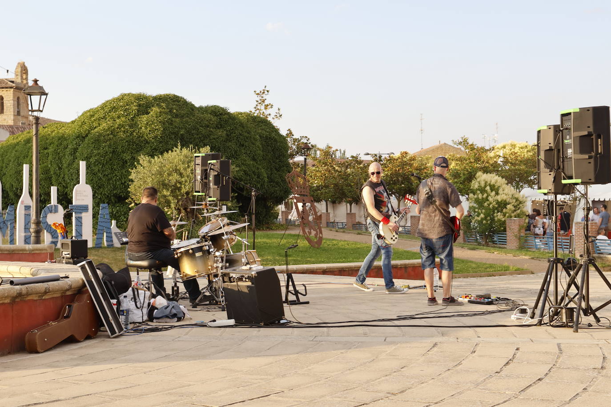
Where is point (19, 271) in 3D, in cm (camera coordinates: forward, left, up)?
(745, 353, -84)

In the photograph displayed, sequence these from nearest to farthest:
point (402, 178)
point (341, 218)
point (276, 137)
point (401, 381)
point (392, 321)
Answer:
1. point (401, 381)
2. point (392, 321)
3. point (276, 137)
4. point (402, 178)
5. point (341, 218)

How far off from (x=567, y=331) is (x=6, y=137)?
258ft

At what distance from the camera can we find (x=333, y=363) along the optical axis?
465 centimetres

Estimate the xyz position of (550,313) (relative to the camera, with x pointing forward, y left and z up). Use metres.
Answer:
(6.16, -2.50, -1.12)

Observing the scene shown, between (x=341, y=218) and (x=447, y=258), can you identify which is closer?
(x=447, y=258)

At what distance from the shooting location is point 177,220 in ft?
31.6

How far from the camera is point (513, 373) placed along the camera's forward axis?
4234 millimetres

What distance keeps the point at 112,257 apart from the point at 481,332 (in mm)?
12870

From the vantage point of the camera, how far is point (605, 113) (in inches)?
226

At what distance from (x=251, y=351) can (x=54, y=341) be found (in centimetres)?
183

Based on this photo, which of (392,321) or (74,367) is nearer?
(74,367)

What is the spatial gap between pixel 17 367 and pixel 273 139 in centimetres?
2884

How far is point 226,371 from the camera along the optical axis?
444 centimetres

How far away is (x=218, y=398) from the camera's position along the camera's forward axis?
147 inches

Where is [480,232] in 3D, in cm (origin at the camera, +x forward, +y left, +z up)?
(2642, -765, -128)

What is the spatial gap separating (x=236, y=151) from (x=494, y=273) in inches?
687

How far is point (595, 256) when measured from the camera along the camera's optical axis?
59.0 ft

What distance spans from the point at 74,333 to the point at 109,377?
1564 mm

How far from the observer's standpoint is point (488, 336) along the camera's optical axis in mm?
5602

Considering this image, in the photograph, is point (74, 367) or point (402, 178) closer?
point (74, 367)

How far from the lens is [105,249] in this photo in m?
18.5

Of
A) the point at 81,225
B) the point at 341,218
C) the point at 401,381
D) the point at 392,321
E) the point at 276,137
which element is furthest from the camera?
the point at 341,218
